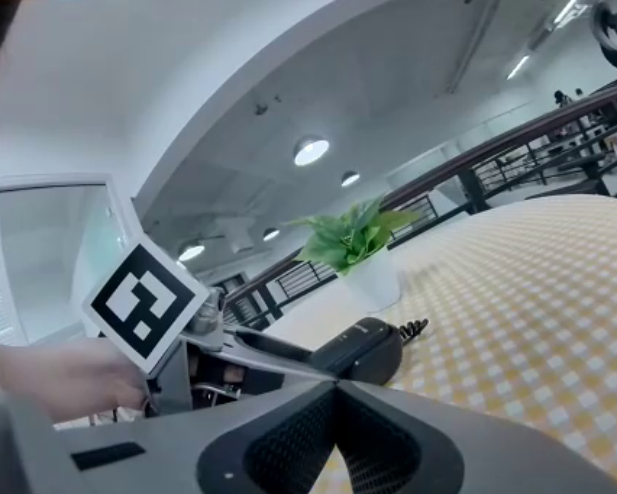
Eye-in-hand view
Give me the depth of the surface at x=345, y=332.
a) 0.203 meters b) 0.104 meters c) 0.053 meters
a)
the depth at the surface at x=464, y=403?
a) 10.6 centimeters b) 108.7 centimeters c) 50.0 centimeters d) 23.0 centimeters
a)
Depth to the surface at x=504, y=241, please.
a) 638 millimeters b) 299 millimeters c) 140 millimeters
b)
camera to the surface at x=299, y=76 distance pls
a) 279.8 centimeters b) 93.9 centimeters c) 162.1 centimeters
a)
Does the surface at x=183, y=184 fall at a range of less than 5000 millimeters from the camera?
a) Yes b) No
a)
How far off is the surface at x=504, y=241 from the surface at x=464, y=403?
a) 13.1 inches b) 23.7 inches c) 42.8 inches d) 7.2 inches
a)
